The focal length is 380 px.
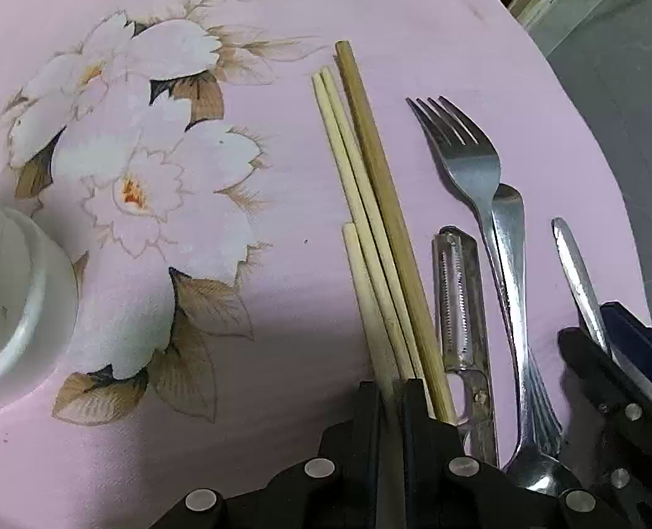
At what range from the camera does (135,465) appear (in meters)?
0.092

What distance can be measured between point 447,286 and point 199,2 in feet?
0.619

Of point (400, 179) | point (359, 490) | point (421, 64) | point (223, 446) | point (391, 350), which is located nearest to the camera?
point (359, 490)

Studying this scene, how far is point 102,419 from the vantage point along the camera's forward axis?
94 millimetres

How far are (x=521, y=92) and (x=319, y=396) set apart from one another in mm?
195

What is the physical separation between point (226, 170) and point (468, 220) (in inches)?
3.75

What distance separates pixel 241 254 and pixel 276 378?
1.61 inches

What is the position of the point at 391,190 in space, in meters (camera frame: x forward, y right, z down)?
(0.141, 0.024, -0.028)

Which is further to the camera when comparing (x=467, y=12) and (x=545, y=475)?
(x=467, y=12)

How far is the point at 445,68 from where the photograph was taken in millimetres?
177

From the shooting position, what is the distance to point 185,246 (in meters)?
0.119

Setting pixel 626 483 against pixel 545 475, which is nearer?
pixel 626 483

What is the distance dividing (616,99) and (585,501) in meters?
0.840

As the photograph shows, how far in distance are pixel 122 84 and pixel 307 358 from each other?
0.445 ft

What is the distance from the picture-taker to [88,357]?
0.322 feet

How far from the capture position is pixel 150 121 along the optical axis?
0.427 feet

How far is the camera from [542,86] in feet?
0.635

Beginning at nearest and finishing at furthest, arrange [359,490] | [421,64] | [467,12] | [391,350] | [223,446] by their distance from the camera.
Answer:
[359,490] < [223,446] < [391,350] < [421,64] < [467,12]

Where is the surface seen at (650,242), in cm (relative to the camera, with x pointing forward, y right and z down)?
(52.9, 60.5, -5.8)

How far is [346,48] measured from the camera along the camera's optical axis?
164mm

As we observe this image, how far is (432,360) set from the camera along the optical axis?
12.0cm

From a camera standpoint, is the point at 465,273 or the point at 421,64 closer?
the point at 465,273

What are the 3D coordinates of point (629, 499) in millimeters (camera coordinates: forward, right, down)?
(74, 94, 74)
